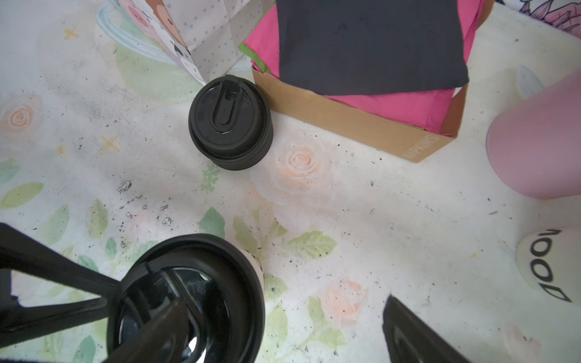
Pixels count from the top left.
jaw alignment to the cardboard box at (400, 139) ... 0.116 m to the right, then 0.038 m up
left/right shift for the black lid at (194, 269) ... 0.053 m to the left
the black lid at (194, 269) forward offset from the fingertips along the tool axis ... 0.022 m
